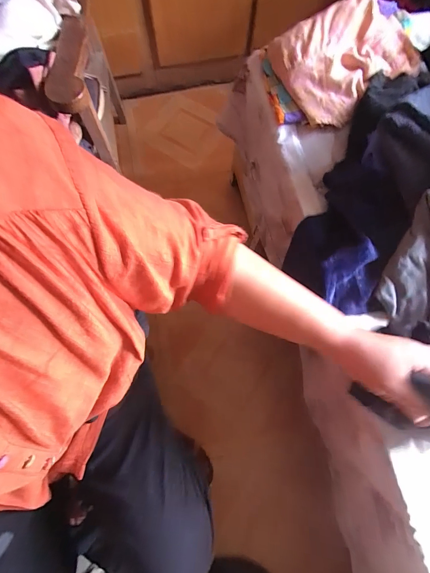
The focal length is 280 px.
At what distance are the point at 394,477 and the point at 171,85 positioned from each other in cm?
127.6

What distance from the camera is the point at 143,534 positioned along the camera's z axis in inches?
15.55

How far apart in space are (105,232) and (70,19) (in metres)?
0.573

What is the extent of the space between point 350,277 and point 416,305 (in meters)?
0.116

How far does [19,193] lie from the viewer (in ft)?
0.491

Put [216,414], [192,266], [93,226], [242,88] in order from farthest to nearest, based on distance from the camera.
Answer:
[216,414] > [242,88] > [192,266] > [93,226]

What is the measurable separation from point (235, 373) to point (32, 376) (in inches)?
31.58

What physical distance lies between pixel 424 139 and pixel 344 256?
218mm

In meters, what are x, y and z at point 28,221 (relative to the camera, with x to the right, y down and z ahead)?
(-0.110, -0.038, 0.160)

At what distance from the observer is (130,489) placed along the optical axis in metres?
0.410

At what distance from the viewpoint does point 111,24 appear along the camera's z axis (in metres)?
0.960

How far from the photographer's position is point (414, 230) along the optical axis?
47.5cm

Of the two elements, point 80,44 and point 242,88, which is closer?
point 80,44

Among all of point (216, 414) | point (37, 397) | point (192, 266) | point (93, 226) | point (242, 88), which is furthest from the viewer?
point (216, 414)

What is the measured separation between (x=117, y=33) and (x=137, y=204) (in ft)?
3.702

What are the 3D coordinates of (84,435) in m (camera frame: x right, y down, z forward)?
(-0.203, 0.232, 0.432)

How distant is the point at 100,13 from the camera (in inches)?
37.10

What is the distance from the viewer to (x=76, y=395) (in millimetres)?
303

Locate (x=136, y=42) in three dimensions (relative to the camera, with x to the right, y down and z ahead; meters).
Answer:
(-0.267, -0.824, 0.917)

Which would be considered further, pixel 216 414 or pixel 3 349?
pixel 216 414

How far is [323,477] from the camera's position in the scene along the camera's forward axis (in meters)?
0.765

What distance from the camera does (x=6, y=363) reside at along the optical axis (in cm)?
20.5

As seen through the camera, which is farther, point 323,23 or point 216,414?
point 216,414
